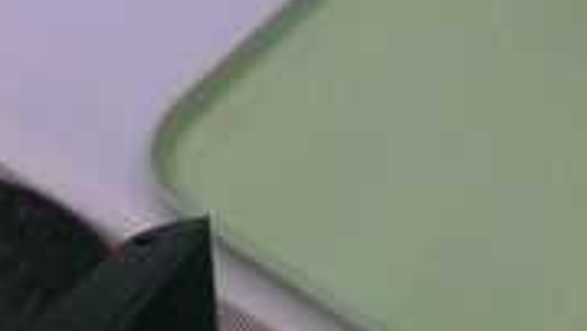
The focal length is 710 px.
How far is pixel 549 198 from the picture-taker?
24.2cm

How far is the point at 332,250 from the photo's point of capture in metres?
0.242

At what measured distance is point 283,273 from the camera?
0.767ft

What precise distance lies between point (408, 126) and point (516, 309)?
3.31 inches

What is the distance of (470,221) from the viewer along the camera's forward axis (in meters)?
0.241

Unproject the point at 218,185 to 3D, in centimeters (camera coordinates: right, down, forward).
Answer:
(-2.6, 0.8, 26.5)

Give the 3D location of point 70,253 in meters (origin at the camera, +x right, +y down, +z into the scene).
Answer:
(-0.069, 0.028, 0.234)

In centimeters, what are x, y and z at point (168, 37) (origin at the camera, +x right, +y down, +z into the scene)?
(-5.2, -5.5, 32.2)

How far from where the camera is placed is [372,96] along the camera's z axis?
281 mm

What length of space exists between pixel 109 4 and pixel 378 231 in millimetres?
175

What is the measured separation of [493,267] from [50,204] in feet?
0.481

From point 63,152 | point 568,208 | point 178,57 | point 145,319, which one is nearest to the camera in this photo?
point 145,319

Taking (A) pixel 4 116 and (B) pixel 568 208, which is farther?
(A) pixel 4 116

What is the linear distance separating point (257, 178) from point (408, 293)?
72mm

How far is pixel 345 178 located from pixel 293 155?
0.074 feet

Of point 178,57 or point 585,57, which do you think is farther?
point 178,57

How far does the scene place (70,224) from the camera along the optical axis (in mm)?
239

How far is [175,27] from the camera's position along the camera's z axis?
0.326 m

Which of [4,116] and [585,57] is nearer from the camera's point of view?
[585,57]

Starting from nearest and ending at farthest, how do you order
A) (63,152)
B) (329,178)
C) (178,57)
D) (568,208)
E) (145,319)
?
1. (145,319)
2. (568,208)
3. (329,178)
4. (63,152)
5. (178,57)

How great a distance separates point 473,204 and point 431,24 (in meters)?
0.093

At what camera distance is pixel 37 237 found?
0.790 feet

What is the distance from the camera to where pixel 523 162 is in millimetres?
253
